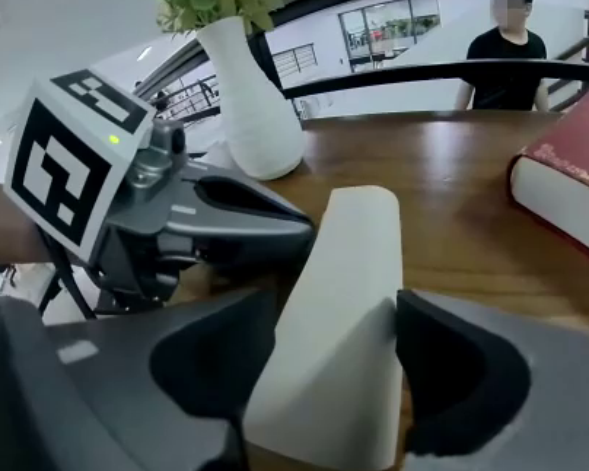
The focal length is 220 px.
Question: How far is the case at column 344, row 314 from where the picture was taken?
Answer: 10.5 cm

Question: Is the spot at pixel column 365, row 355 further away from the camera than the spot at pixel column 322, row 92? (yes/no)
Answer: No

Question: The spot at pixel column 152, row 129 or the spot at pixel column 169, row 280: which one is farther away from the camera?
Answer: The spot at pixel column 169, row 280

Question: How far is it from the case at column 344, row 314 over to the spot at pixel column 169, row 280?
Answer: 12.4 cm

